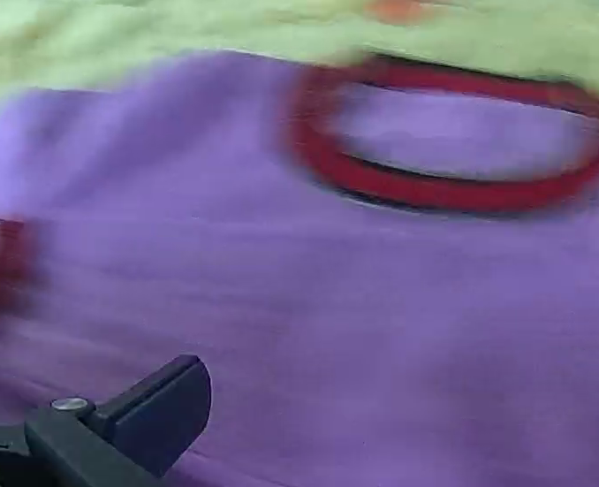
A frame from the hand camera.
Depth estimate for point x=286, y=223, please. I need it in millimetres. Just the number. 268
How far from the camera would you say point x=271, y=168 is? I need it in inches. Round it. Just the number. 12
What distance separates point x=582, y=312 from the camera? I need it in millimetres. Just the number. 212
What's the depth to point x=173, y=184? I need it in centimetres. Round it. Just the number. 29
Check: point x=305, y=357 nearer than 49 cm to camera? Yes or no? yes
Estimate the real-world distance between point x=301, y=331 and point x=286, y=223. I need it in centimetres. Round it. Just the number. 6
